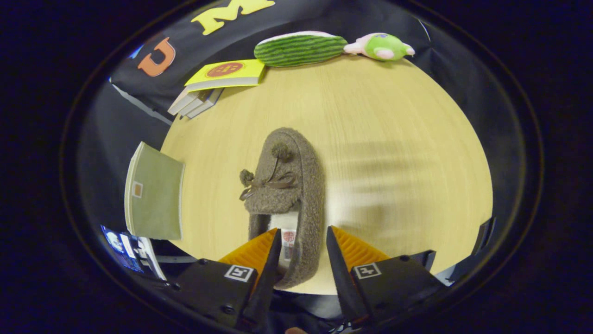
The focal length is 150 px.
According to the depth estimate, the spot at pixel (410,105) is 20.4 centimetres from the camera.
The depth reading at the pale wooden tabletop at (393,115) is 21.0 centimetres.
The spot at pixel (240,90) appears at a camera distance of 39.7 centimetres.
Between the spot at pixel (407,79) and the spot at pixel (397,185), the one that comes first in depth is the spot at pixel (397,185).
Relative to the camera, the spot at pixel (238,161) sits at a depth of 28.8 centimetres.
